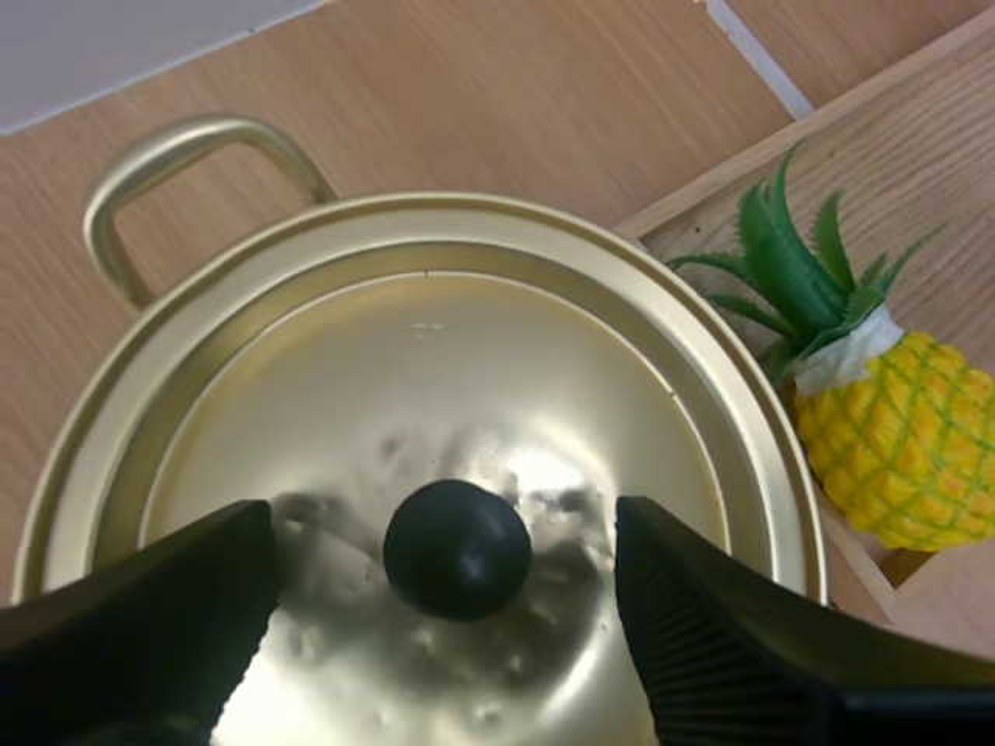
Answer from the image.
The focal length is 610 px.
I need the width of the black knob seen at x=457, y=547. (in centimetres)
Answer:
The breadth of the black knob seen at x=457, y=547 is about 2.6 centimetres.
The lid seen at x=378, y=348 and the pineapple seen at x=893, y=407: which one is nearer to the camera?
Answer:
Of the pineapple seen at x=893, y=407 and the lid seen at x=378, y=348, the one nearer the lens is the lid.
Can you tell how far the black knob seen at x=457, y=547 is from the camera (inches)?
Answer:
The range from the camera to the black knob seen at x=457, y=547 is 4.1 inches.
